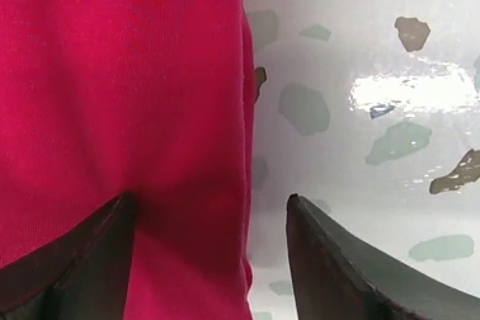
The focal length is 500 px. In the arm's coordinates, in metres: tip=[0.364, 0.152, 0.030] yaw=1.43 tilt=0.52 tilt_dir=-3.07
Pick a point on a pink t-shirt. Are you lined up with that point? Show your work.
Pink t-shirt: pixel (23, 38)
Where the gripper would land: (208, 208)
Error right in the image ≈ -0.052 m
Error up in the image ≈ 0.048 m
Image right, in the arm's axes = (cos(yaw), sin(yaw)) = (cos(1.43), sin(1.43)) = (0.140, 0.990)
Image up, in the arm's axes = (-sin(yaw), cos(yaw)) = (-0.990, 0.140)
Move = error right × image right + error up × image up = -0.052 × (0.140, 0.990) + 0.048 × (-0.990, 0.140) = (-0.055, -0.045) m
Goal = tip + move = (0.364, 0.152) + (-0.055, -0.045) = (0.309, 0.107) m
Distance to move = √((-0.055)² + (-0.045)²) = 0.071 m
Lined up (within 0.02 m)? 0.071 ≥ 0.02, so no
